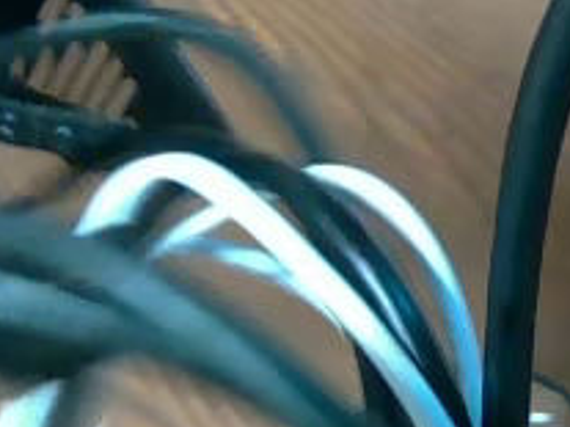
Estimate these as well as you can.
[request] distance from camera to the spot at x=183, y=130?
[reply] 8.2 inches
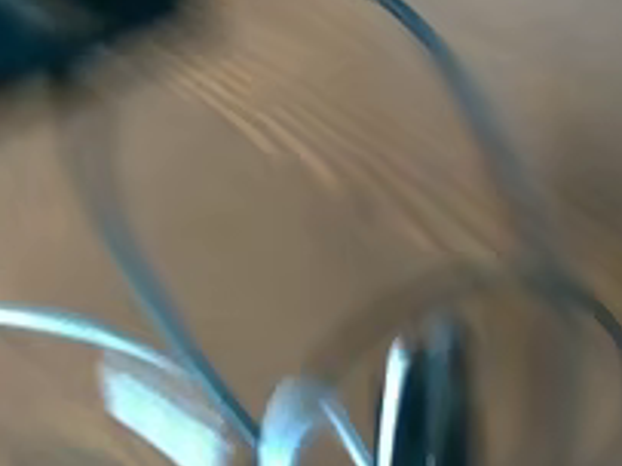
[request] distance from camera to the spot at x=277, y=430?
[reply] 19.0 inches
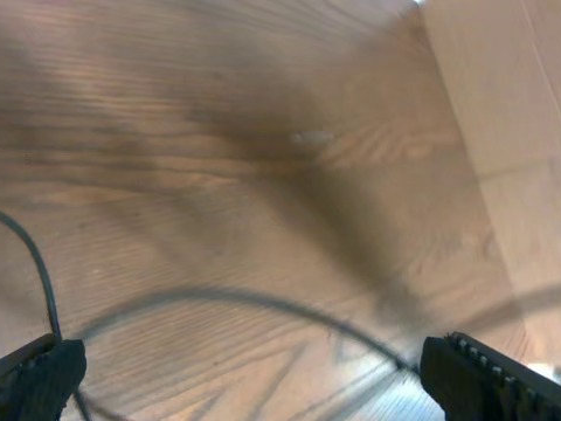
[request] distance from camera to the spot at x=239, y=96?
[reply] 16.6 inches
